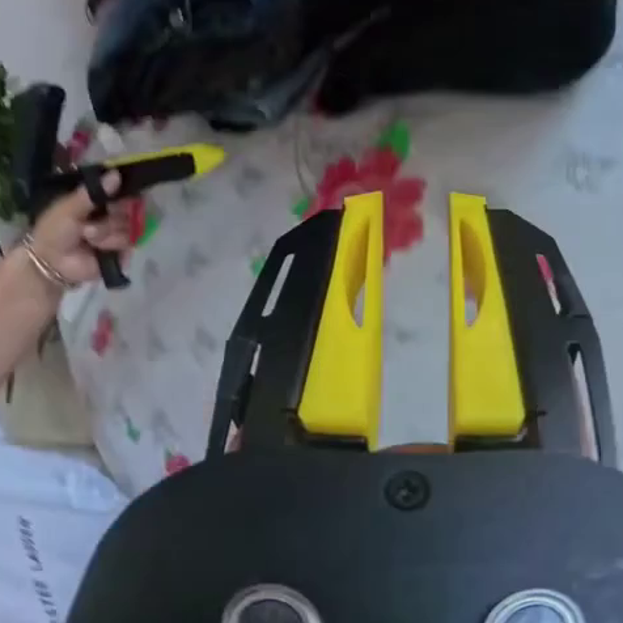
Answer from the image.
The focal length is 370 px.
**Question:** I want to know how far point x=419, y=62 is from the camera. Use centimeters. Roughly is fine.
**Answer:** 31 cm.

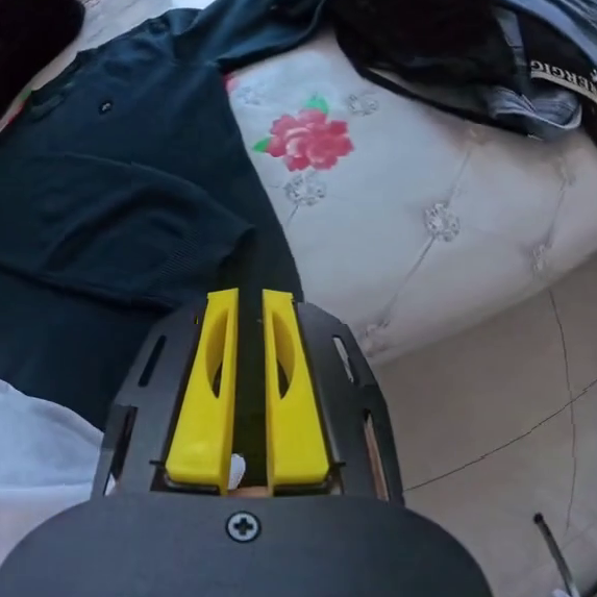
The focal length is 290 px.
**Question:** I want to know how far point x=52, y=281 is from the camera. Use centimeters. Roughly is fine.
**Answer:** 27 cm.

